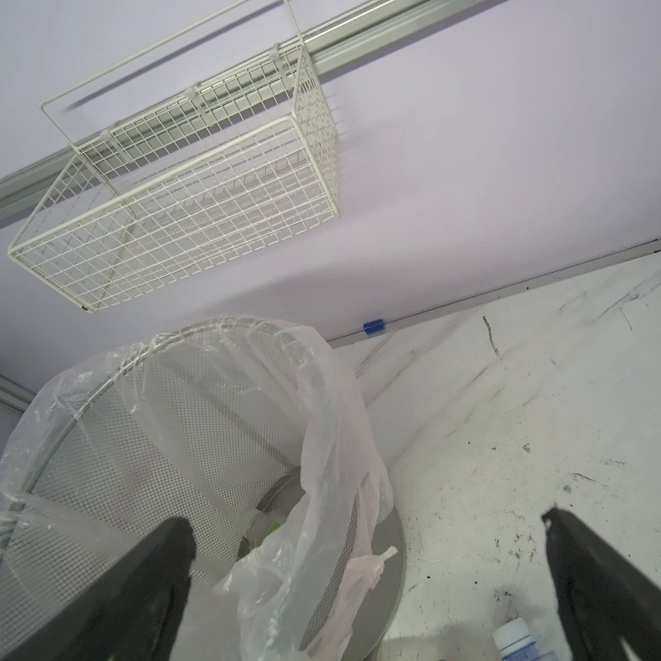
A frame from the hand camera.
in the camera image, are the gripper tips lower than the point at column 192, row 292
yes
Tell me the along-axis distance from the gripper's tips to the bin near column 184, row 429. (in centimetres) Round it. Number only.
24
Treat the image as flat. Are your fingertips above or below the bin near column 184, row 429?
below
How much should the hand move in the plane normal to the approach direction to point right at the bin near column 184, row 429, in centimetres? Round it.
left 19, down 19
